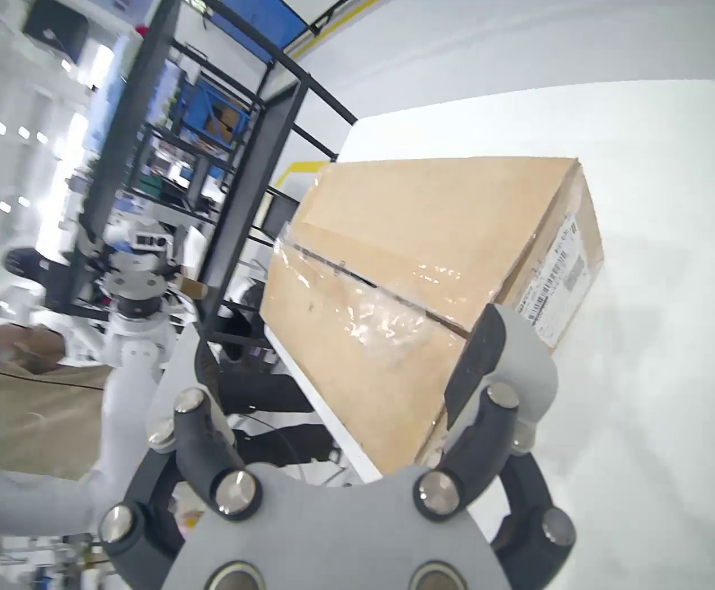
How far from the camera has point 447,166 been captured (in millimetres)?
229

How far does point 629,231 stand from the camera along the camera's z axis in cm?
24.8

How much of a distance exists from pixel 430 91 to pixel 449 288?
1.582 m

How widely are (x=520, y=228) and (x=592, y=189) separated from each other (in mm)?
190

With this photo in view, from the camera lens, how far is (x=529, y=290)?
187 mm

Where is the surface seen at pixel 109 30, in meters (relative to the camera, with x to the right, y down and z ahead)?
(-2.488, -2.655, 2.317)

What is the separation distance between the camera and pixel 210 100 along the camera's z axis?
2.592 metres

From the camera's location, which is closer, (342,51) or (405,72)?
(405,72)

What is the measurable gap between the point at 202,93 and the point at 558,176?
3470 millimetres

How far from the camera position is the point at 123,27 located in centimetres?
228.3

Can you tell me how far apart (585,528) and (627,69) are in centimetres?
124.9

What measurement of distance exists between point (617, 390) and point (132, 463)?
0.685m

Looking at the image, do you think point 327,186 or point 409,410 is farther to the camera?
point 327,186

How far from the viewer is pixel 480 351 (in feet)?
0.288

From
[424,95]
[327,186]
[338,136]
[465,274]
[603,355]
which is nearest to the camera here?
[465,274]

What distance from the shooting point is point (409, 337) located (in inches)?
8.13

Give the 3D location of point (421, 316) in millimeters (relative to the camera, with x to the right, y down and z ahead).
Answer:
(46, 17, 204)

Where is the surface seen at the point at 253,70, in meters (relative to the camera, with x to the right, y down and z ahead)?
(-1.200, -2.560, 2.950)

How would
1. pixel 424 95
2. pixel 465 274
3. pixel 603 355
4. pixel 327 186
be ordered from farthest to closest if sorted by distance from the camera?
pixel 424 95 > pixel 327 186 > pixel 603 355 > pixel 465 274

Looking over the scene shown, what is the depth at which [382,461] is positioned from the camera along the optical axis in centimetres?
19.5

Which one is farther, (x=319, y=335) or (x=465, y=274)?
(x=319, y=335)

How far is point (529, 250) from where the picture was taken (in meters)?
0.170

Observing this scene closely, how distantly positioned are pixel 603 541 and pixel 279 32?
3.841 m
